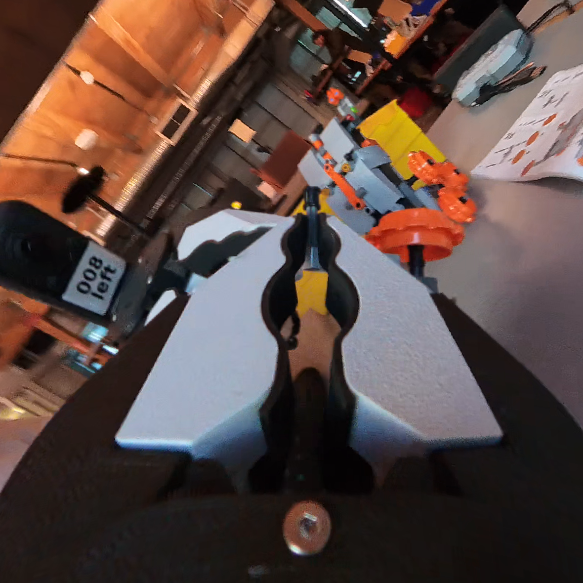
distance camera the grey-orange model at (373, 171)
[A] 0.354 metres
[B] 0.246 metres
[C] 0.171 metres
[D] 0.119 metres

A

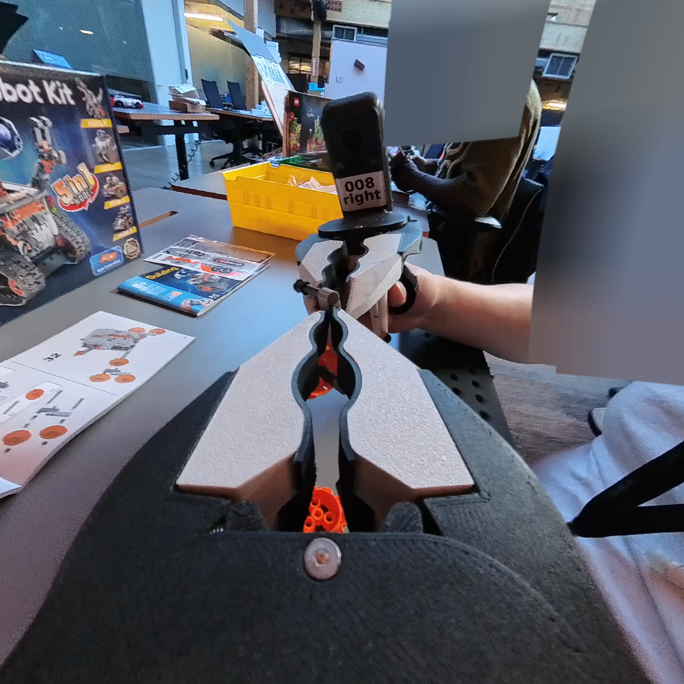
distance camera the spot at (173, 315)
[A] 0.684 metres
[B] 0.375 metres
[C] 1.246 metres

B

